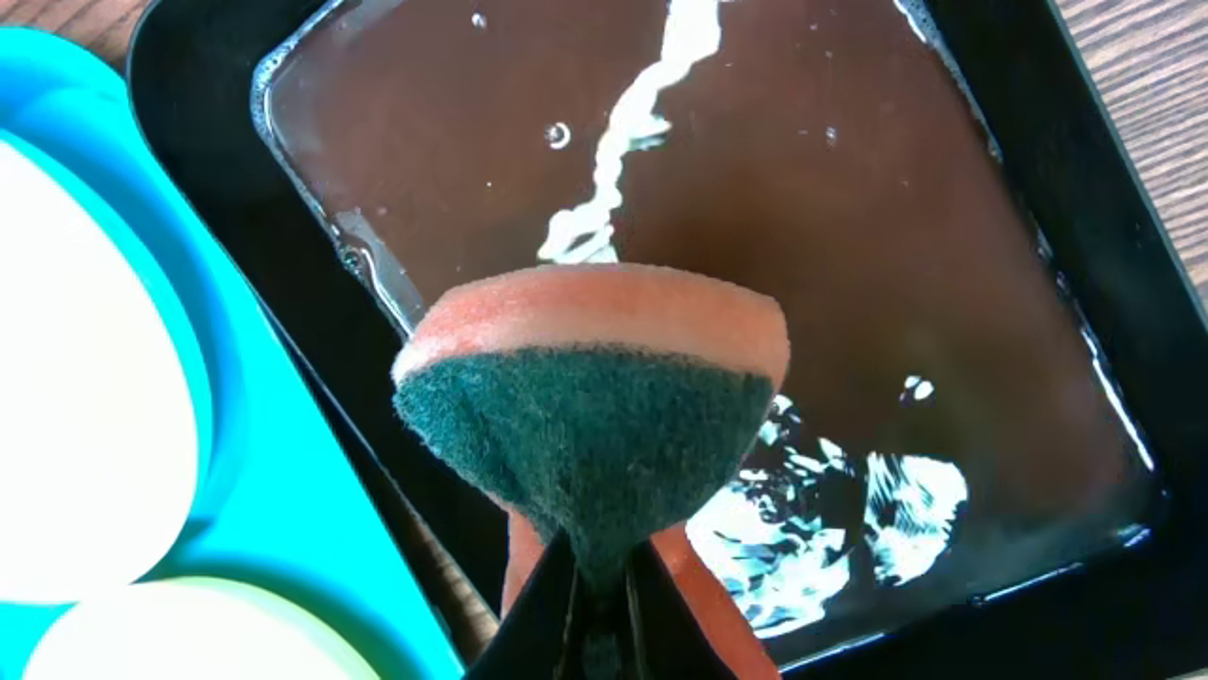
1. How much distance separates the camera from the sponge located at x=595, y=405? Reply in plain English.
The sponge located at x=595, y=405 is at a depth of 8.0 cm.
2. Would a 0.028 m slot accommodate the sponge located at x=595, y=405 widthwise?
no
